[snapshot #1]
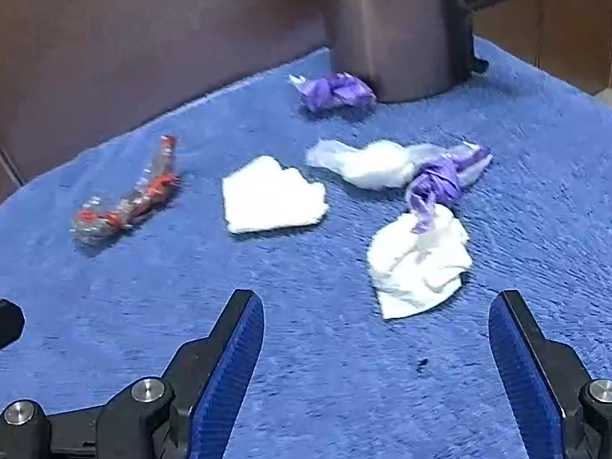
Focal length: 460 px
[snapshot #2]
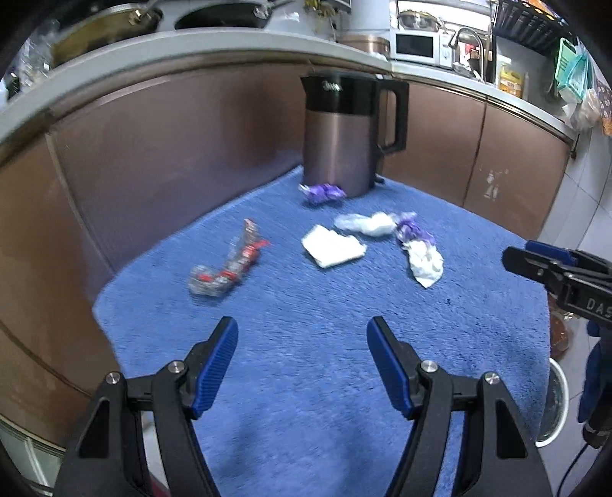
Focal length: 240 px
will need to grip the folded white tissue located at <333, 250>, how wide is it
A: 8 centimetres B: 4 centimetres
A: 8 centimetres
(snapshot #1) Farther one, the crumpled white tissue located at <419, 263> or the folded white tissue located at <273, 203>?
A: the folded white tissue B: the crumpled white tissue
A: the folded white tissue
